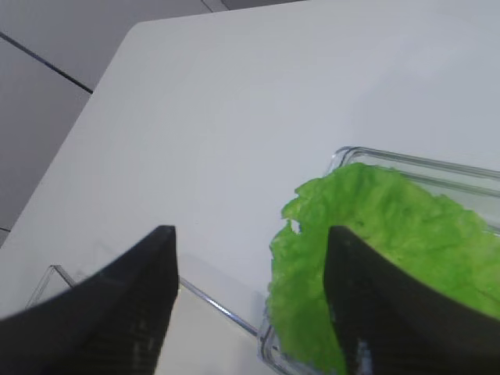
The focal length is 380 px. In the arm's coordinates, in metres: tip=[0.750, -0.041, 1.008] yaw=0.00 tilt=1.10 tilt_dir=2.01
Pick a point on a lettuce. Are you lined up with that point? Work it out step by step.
Lettuce: at (438, 240)
Where the gripper would land, going straight down: (423, 330)
Gap right in the image: about 0.029 m
Gap up in the image: about 0.038 m
Image right, in the arm's axes = (cos(yaw), sin(yaw)) = (cos(0.00), sin(0.00)) = (1.000, 0.000)
Image up, in the arm's axes = (-sin(yaw), cos(yaw)) = (0.000, 1.000)
Move = gap right * image right + gap up * image up = 0.029 * (1.000, 0.000) + 0.038 * (0.000, 1.000) = (0.029, 0.038) m
New position = tip + move = (0.750, -0.041) + (0.029, 0.038) = (0.779, -0.003) m
Length of the move = sqrt(0.029^2 + 0.038^2) = 0.048 m
Lined up (within 0.02 m)? 0.048 >= 0.02, so no
